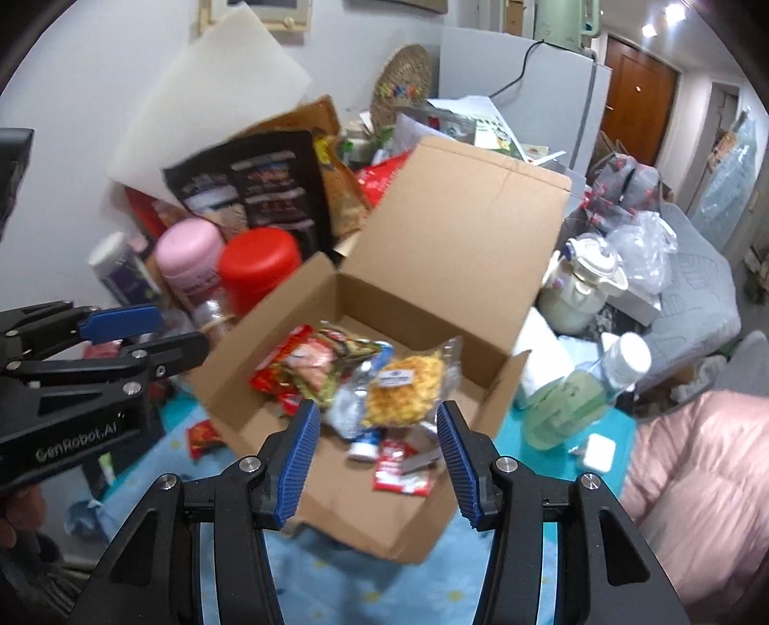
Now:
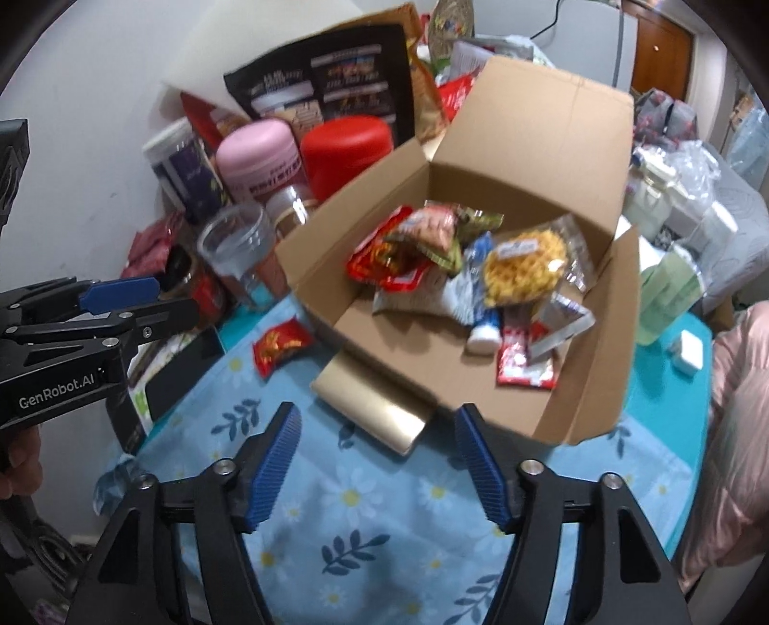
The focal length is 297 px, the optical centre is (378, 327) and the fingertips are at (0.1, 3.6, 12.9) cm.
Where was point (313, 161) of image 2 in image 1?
[226, 282]
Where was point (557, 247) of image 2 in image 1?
[429, 382]
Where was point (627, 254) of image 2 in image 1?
[510, 383]
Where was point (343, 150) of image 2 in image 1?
[249, 275]
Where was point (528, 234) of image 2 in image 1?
[412, 361]
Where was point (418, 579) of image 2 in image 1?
[306, 623]
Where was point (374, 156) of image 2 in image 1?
[276, 281]
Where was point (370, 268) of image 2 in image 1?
[272, 383]
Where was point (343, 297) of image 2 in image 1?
[251, 404]
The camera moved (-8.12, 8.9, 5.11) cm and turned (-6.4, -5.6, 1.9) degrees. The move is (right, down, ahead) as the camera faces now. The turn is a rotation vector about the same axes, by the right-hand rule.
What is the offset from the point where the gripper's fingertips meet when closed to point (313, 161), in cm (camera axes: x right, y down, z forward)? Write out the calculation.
Same point in image 1: (226, 282)
Lens distortion: too large to triangulate
Depth ~ 26.3 cm
Right of the camera ~ -6.6 cm
Down from the camera ~ -16.9 cm
Offset = (right, down, depth) - fingertips = (-6.6, -16.9, 26.3) - (0.1, 3.6, 12.9) = (-6.7, -20.5, 13.4) cm
Is that point where the fingertips would close? no
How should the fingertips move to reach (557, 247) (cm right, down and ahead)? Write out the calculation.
Same point in image 1: (429, 382)
Lens distortion: too large to triangulate
Depth ~ 22.0 cm
Right of the camera ~ 15.8 cm
Down from the camera ~ -7.0 cm
Offset = (right, down, depth) - fingertips = (15.8, -7.0, 22.0) - (0.1, 3.6, 12.9) = (15.7, -10.6, 9.1) cm
Is that point where the fingertips would close? no
